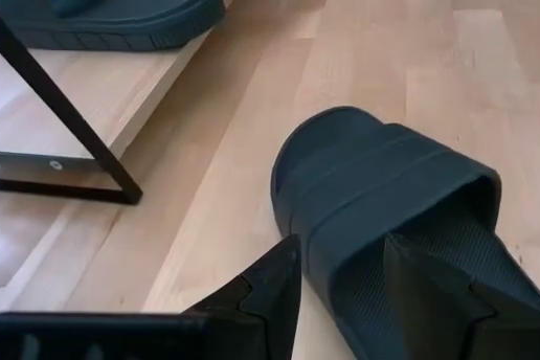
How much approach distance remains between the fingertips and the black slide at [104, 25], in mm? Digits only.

199

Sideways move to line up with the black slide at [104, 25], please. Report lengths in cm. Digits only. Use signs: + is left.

+17.1

